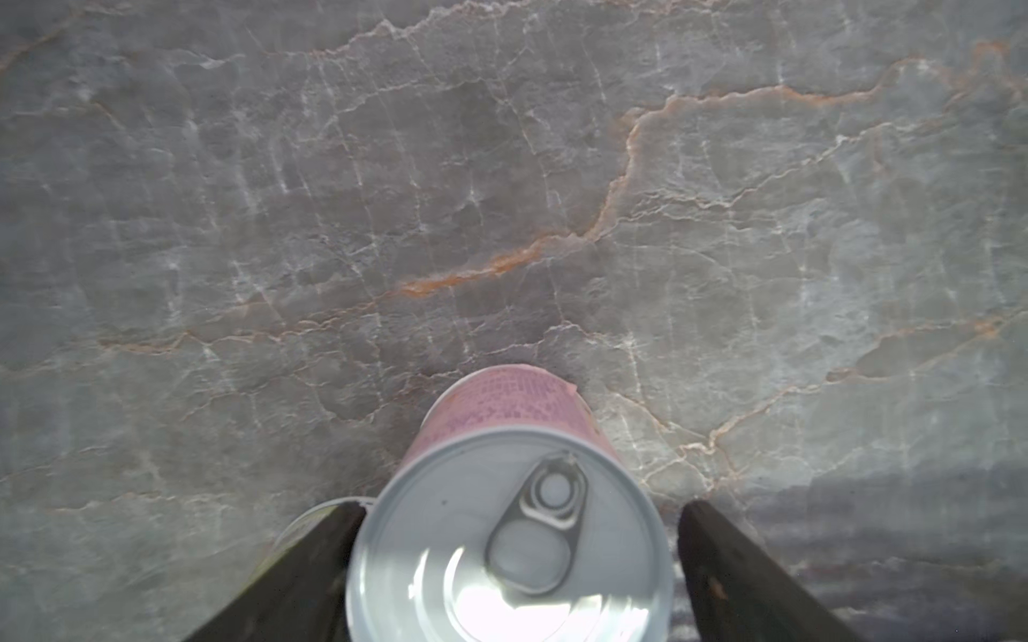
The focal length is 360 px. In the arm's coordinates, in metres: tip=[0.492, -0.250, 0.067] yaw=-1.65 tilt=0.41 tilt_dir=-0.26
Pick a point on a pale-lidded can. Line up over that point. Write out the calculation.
Pale-lidded can: at (512, 542)
Going straight down, the gripper lands at: (518, 520)
Error right in the image ≈ -0.002 m
Error up in the image ≈ 0.003 m
Image right, in the arm's axes = (cos(yaw), sin(yaw)) = (cos(-1.65), sin(-1.65)) = (-0.079, -0.997)
Image up, in the arm's axes = (-sin(yaw), cos(yaw)) = (0.997, -0.079)
Move = error right * image right + error up * image up = -0.002 * (-0.079, -0.997) + 0.003 * (0.997, -0.079) = (0.003, 0.002) m
New position = tip + move = (0.492, -0.250) + (0.003, 0.002) = (0.495, -0.248) m
Length of the move = sqrt(0.003^2 + 0.002^2) = 0.004 m
Lined up before the move (within 0.02 m)? 0.004 < 0.02, so yes
